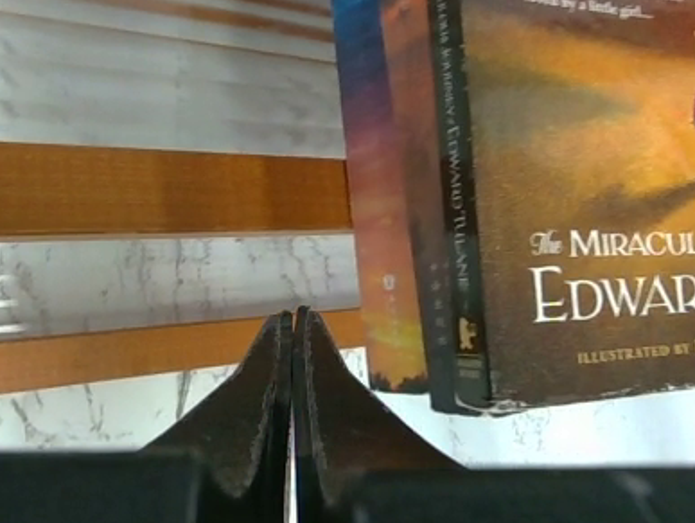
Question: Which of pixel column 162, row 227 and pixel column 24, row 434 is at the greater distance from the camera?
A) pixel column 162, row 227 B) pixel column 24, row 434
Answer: B

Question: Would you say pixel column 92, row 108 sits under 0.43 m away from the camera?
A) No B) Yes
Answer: B

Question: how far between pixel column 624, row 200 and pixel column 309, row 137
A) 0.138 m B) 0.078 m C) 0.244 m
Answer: C

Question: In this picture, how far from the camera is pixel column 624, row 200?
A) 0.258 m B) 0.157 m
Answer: B

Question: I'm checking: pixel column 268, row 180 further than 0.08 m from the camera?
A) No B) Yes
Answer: B

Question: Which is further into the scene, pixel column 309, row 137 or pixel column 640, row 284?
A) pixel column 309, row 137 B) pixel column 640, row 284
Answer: A

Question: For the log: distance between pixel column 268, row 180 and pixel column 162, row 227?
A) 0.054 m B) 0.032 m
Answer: B

